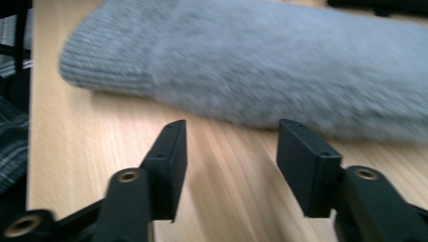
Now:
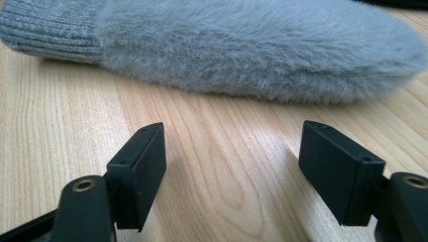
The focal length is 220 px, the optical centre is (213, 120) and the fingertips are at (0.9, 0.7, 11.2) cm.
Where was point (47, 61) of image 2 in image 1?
[99, 92]
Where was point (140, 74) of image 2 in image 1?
[192, 108]
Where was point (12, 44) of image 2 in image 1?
[72, 81]
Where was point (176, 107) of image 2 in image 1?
[226, 139]
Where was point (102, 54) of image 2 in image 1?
[155, 90]
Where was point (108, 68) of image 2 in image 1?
[160, 102]
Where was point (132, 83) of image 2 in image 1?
[181, 114]
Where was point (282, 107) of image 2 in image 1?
[342, 146]
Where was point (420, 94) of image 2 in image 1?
out of view
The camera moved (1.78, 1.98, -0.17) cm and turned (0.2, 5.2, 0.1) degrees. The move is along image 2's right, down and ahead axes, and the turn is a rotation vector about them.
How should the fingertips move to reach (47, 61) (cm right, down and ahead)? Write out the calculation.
Same point in image 1: (99, 92)
Lens distortion: small
Corrected for the turn = (99, 92) rotated by (-0.2, -5.2, -0.1) degrees = (72, 92)
Shift in y = 92 - 61 = 31 px
Pixels from centre = 92 - 120 = -28 px
Depth = (focal length * move down - pixels from centre * move ahead) / shift = (220 * 1.98 - (-28) * (-0.17)) / 31 = (435.6 - 4.76) / 31 = 430.84 / 31 = 13.9 cm
Right of the camera = (x - centre x) * depth / focal length = (47 - 213) * 13.9 / 220 = -10.5 cm
Down from the camera = (y - centre y) * depth / focal length = (61 - 120) * 13.9 / 220 = -3.7 cm
From the fingertips = (right, down, depth) - fingertips = (-10.5, -3.7, 13.9) - (0.9, 0.7, 11.2) = (-11.4, -4.4, 2.7) cm
Is that point where the fingertips would close? no
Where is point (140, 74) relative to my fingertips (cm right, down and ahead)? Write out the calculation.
Same point in image 1: (192, 108)
Lens distortion: small
Corrected for the turn = (192, 108) rotated by (-0.2, -5.2, -0.1) degrees = (172, 109)
Shift in y = 109 - 74 = 35 px
Pixels from centre = 109 - 120 = -11 px
Depth = (focal length * move down - pixels from centre * move ahead) / shift = (220 * 1.98 - (-11) * (-0.17)) / 35 = (435.6 - 1.87) / 35 = 433.73 / 35 = 12.4 cm
Right of the camera = (x - centre x) * depth / focal length = (140 - 213) * 12.4 / 220 = -4.1 cm
Down from the camera = (y - centre y) * depth / focal length = (74 - 120) * 12.4 / 220 = -2.6 cm
From the fingertips = (right, down, depth) - fingertips = (-4.1, -2.6, 12.4) - (0.9, 0.7, 11.2) = (-5.0, -3.3, 1.2) cm
Is that point where the fingertips would close? no
